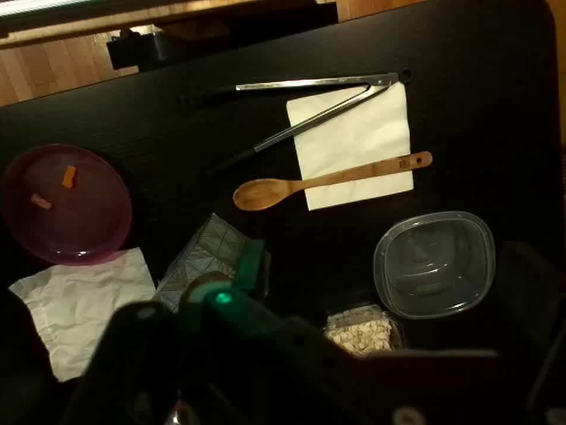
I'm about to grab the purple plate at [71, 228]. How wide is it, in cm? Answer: It measures about 18.8 cm.
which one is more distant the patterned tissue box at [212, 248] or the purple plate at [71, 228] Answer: Probably the purple plate.
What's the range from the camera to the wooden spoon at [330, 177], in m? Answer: It's about 0.655 m away.
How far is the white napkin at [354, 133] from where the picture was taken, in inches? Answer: 25.1 in from the camera.
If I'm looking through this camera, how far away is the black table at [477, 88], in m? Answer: I'd say 0.625 m.
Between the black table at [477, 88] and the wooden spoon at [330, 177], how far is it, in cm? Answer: I get 24.7 cm.
